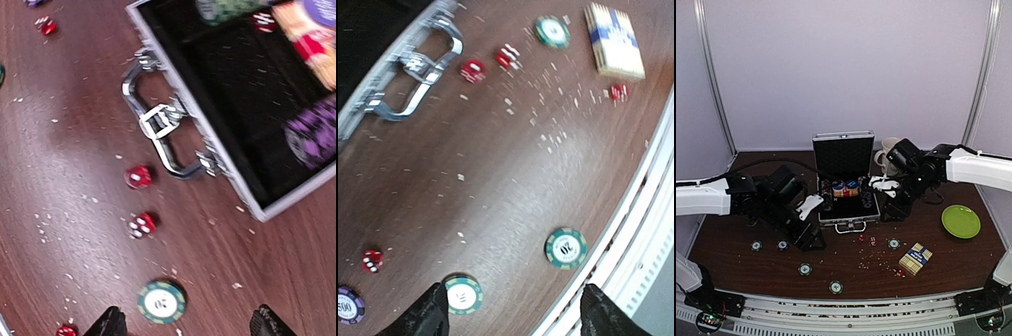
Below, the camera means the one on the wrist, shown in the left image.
the case handle seen at 165,122 sideways distance from gripper (inches; use signs: + is left): +0.6
approach-axis distance from the jaw tips to the case handle seen at 165,122 (inches): 5.2
the case handle seen at 165,122 height off gripper centerline, wrist view (inches; count up as positive): +2.0
